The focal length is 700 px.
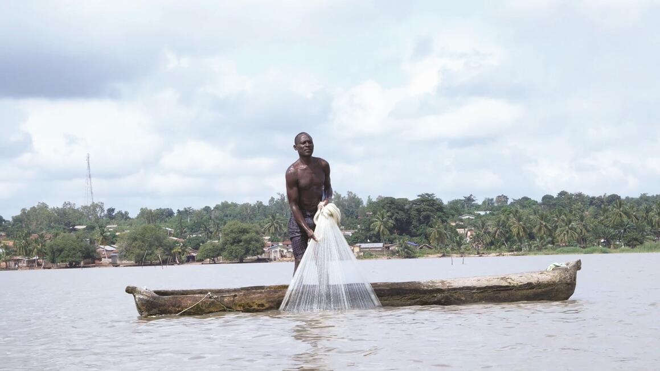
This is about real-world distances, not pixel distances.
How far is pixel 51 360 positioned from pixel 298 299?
3.63 metres

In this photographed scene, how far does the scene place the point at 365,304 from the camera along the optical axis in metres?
9.77

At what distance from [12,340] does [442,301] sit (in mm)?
5609

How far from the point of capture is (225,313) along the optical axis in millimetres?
9789

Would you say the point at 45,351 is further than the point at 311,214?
No

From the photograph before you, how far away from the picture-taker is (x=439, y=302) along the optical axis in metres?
10.0

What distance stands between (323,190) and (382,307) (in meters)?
1.85

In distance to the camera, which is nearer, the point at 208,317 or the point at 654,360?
the point at 654,360

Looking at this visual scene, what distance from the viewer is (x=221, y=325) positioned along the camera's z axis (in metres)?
8.62

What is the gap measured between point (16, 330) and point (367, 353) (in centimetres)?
550

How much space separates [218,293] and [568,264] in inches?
205

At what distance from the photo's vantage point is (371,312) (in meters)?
9.40

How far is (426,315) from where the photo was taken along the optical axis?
8.95m

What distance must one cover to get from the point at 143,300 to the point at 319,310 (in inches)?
95.3

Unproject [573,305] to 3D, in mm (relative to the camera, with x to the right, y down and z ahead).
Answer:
(3472, 1711, 10055)

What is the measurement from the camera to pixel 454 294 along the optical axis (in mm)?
10062

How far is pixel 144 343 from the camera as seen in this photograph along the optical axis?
24.1ft

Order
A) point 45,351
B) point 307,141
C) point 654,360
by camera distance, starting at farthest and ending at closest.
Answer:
point 307,141 > point 45,351 > point 654,360

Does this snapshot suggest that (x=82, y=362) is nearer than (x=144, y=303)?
Yes

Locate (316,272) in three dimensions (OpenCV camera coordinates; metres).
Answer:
(-0.18, 1.13, 9.19)

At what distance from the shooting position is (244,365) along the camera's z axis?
5.93 metres

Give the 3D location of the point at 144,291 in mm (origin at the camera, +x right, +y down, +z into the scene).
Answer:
(-2552, 1452, 9680)

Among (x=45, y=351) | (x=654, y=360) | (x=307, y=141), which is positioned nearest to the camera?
(x=654, y=360)
